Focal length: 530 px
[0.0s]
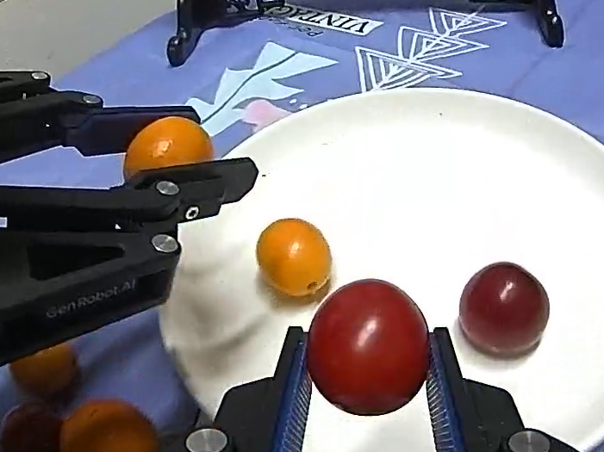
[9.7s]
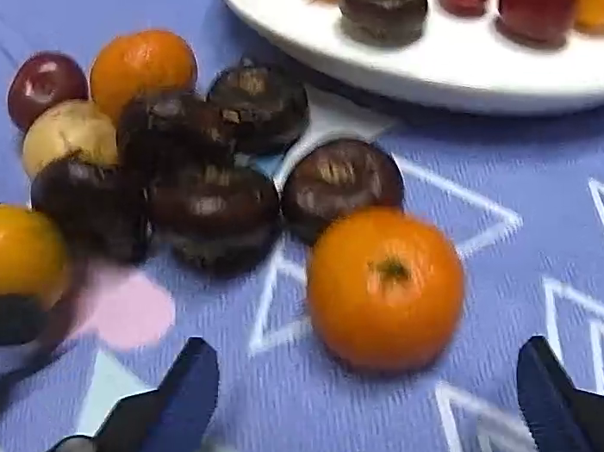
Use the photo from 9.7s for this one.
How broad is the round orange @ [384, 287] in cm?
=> About 4.1 cm
